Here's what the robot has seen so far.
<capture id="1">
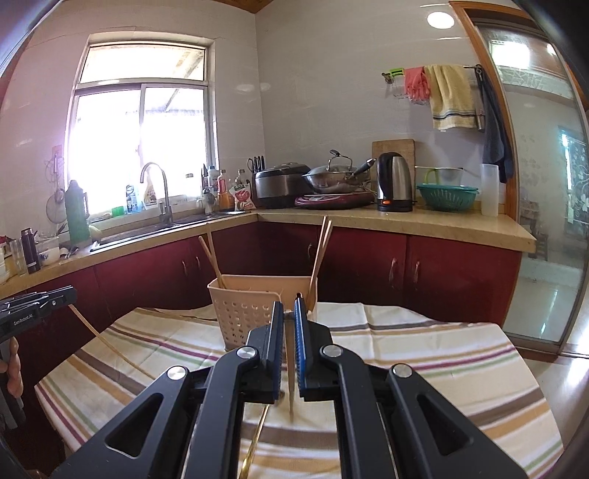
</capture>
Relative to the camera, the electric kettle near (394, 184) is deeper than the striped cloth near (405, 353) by 16 inches.
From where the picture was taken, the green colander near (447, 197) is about 28 inches away.
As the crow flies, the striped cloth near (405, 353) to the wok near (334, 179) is 32 inches.
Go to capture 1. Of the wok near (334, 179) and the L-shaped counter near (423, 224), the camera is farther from the wok.
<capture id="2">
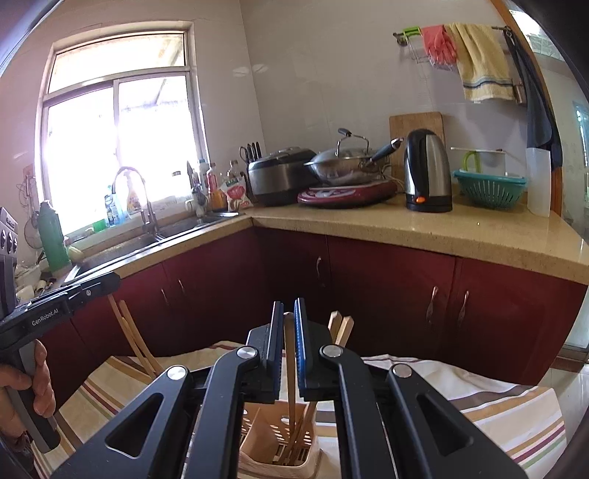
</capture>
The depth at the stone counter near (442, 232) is 15 inches.
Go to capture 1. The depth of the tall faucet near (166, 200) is 46 inches.
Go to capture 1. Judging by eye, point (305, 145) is 59 inches from the camera.
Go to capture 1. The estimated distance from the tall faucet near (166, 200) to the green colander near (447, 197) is 56 inches.
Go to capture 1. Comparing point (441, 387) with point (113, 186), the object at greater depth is point (113, 186).
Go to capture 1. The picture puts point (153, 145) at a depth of 49 inches.
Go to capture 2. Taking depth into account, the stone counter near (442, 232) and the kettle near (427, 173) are 8 inches apart.
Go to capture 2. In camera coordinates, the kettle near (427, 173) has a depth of 19 inches.
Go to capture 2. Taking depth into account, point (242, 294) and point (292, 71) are 53 inches apart.
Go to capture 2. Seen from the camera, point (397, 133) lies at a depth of 32 inches.
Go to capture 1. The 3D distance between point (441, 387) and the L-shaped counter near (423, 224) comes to 18 inches.
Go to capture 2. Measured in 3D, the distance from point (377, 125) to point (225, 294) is 40 inches.
